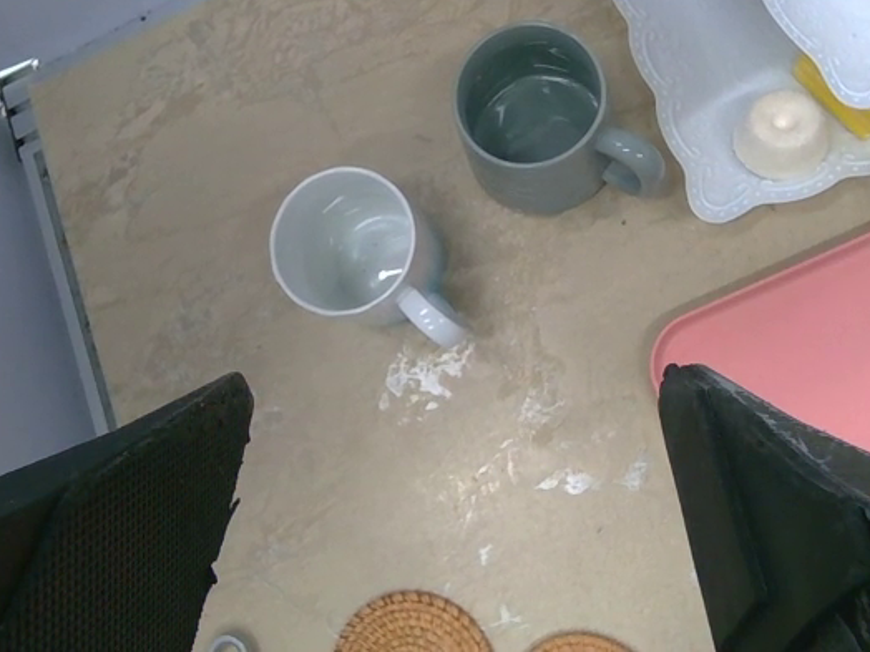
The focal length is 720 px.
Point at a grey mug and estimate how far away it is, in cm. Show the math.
Location: (525, 128)
Edge pixels: (483, 41), (589, 196)
Size in the image = √((589 − 483)² + (196 − 41)²) = 188 px
True size ≈ 11.6 cm
Depth = focal length × true size / size in the image = 720 × 11.6 / 188 = 44.4 cm
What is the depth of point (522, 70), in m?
0.459
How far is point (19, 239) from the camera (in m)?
0.558
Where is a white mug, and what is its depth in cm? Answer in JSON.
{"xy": [354, 244], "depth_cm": 49.0}
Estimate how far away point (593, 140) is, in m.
0.403
